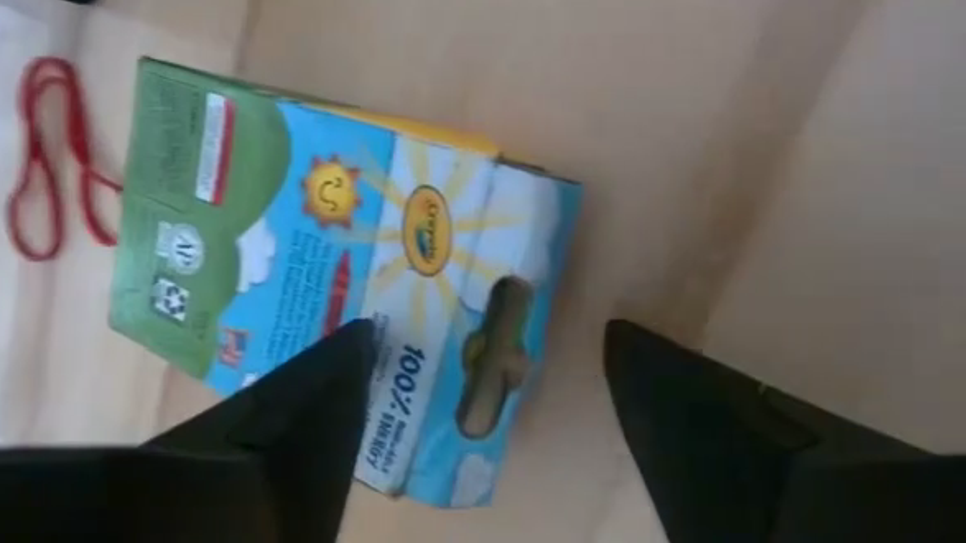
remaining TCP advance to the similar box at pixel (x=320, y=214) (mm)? 5mm
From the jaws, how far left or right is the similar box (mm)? left by 35mm
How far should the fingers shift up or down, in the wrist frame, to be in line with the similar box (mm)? up by 27mm
